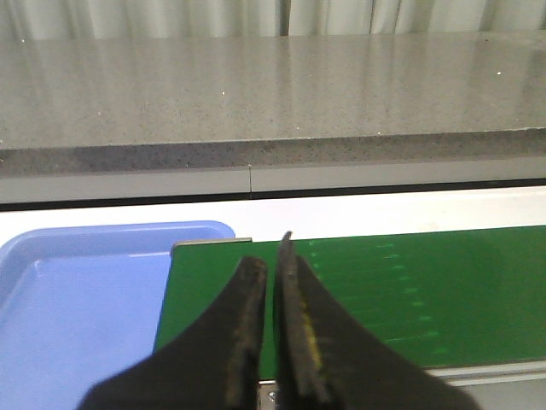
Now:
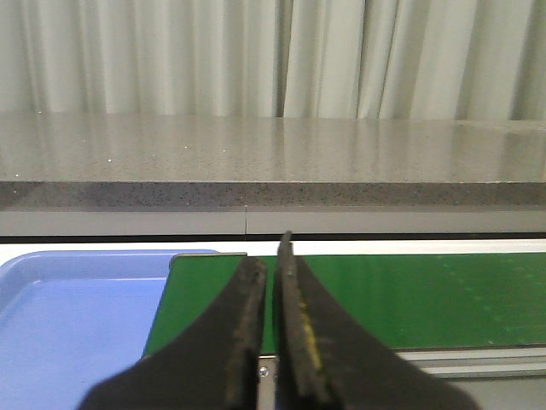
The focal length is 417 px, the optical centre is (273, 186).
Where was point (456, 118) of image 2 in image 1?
[481, 29]
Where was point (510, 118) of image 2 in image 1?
[541, 26]
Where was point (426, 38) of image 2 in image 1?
out of view
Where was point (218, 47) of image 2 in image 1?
out of view
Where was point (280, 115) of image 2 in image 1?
[285, 33]
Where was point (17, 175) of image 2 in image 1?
[1, 141]
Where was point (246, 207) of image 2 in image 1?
[249, 167]
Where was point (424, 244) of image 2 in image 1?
[440, 197]
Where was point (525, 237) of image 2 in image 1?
out of view
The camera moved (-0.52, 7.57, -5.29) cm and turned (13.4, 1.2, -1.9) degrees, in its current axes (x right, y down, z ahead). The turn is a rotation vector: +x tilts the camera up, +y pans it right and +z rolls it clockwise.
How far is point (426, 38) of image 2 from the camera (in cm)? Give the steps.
Same point in image 1: out of view, so can't triangulate
Depth: about 113.8 cm
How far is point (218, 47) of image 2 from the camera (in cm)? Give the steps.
Same point in image 1: out of view, so can't triangulate
Depth: about 111.7 cm
